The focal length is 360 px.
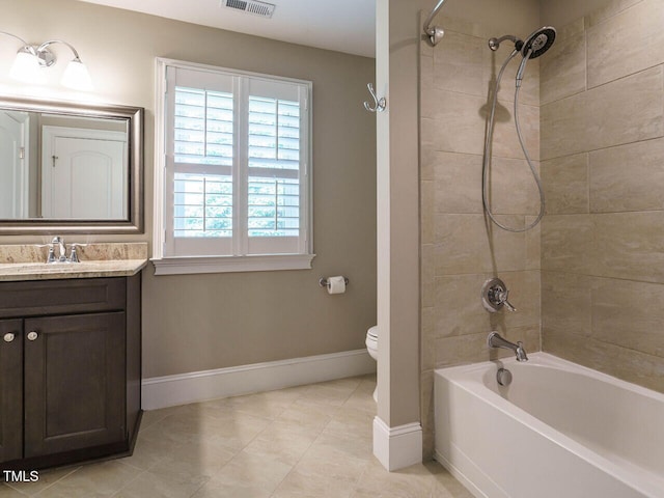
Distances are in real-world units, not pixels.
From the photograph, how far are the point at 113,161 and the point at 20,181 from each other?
0.48 metres

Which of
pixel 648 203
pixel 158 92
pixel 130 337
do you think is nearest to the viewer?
pixel 648 203

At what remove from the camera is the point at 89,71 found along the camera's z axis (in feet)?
7.07

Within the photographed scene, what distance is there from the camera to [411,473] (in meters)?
1.65

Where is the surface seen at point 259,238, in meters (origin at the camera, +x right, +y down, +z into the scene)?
(-0.50, -0.07, 2.51)

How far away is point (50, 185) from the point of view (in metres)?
2.10

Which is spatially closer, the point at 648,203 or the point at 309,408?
the point at 648,203

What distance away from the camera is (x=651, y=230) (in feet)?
4.95

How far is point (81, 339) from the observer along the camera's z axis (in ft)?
5.52

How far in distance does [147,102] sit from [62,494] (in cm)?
207

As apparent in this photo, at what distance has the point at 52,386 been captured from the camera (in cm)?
164

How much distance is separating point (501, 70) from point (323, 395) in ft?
7.16

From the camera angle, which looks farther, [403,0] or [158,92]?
[158,92]

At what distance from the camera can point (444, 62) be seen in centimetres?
175

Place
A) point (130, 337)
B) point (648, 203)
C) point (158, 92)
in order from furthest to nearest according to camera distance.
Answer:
point (158, 92) → point (130, 337) → point (648, 203)

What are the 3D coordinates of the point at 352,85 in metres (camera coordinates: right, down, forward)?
(0.15, -1.24, 2.77)

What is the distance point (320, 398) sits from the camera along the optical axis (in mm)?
2426

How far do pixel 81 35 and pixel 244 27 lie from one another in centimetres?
95

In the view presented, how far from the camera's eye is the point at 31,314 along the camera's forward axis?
63.5 inches

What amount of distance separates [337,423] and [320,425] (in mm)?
103

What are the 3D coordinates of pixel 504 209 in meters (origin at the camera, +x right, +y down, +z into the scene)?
(0.89, -0.21, 1.89)

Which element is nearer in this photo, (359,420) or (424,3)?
(424,3)

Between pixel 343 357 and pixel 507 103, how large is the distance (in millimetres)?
1988
